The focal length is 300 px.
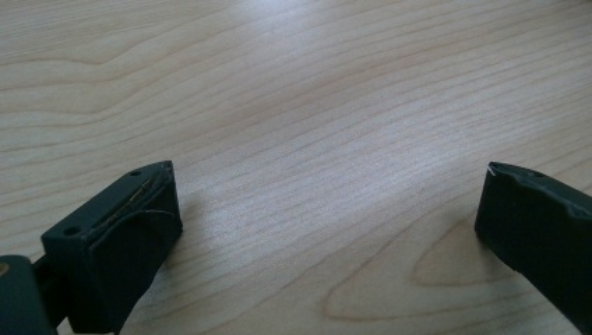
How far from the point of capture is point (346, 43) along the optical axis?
5.00 inches

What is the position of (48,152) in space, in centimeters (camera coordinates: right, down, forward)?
(-8.8, -0.5, 10.7)

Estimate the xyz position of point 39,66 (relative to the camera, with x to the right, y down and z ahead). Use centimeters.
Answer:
(-10.5, -4.2, 12.3)

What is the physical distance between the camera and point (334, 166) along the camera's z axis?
104mm

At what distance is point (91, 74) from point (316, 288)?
11.9 centimetres

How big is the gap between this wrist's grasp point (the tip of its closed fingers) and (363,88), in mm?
37

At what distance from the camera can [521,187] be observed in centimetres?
6.6

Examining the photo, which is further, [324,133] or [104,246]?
[324,133]

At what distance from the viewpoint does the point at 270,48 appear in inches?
4.96

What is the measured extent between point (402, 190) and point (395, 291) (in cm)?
3.2

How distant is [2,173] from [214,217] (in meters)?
0.076

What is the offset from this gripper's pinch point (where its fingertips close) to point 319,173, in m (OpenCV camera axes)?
(-0.002, 0.000, -0.008)

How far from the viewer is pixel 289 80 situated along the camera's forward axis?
0.119 metres

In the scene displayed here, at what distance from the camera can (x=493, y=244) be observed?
0.291 feet

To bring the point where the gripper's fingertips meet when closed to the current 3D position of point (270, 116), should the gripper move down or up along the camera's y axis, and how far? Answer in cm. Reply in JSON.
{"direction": "up", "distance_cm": 2.1}

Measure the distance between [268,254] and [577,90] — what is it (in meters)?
0.133

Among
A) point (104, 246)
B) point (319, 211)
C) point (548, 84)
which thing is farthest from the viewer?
point (548, 84)

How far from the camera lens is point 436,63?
0.123 metres

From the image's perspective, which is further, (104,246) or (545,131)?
(545,131)

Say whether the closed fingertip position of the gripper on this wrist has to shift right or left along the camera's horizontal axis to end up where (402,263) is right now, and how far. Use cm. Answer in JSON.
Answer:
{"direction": "right", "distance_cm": 2.2}

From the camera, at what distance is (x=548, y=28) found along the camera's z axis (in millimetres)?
131

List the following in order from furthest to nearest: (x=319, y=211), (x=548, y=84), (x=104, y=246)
(x=548, y=84)
(x=319, y=211)
(x=104, y=246)

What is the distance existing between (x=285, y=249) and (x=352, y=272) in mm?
21

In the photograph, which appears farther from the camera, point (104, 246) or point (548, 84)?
point (548, 84)

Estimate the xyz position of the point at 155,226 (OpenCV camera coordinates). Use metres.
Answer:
(-0.034, 0.014, 0.073)

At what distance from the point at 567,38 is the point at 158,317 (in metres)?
0.188

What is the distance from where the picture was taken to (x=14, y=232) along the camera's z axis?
0.313 feet
